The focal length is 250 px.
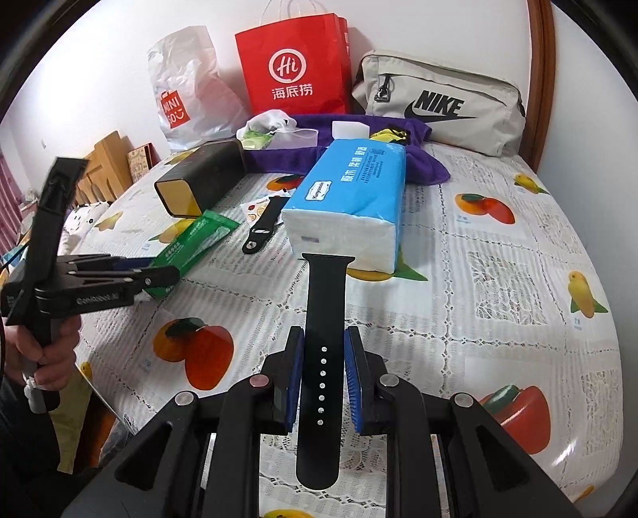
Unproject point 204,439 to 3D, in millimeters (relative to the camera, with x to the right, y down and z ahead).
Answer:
(-39, 55, 59)

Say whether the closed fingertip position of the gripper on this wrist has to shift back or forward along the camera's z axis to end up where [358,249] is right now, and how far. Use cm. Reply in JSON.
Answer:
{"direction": "forward", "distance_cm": 5.8}

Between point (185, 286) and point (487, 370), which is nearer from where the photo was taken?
point (487, 370)

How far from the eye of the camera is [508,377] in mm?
125

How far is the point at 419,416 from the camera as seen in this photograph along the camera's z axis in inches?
2.37

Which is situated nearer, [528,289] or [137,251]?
[528,289]

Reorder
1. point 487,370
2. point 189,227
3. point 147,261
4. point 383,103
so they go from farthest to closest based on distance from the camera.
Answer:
point 383,103 → point 189,227 → point 147,261 → point 487,370

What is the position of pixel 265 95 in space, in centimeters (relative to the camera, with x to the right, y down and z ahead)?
(-13.5, -40.6, 44.9)

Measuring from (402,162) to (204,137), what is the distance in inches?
19.77

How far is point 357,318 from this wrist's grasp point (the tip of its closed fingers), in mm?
51

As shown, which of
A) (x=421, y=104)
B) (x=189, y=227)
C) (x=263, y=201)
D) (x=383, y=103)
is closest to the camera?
(x=189, y=227)

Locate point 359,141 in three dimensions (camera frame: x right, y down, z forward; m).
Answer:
(0.040, -0.147, 0.249)

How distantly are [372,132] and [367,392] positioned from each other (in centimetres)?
46.6

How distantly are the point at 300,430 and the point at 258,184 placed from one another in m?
0.314

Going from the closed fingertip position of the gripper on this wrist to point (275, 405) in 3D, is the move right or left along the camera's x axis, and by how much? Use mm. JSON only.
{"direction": "left", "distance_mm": 17}

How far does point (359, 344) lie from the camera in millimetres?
104

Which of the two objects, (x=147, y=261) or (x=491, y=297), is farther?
(x=147, y=261)

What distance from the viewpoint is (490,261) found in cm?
19.5

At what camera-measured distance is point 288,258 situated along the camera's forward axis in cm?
22.2

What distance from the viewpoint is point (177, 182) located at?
0.249m

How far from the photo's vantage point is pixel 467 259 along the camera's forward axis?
19.9 cm

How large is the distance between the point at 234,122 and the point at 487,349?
636mm

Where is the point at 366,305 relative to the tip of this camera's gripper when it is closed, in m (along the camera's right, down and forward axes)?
(0.031, -0.011, 0.052)

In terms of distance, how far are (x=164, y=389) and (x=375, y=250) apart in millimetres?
198

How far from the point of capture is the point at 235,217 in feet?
0.913

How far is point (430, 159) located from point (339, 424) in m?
0.313

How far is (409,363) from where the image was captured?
0.147 m
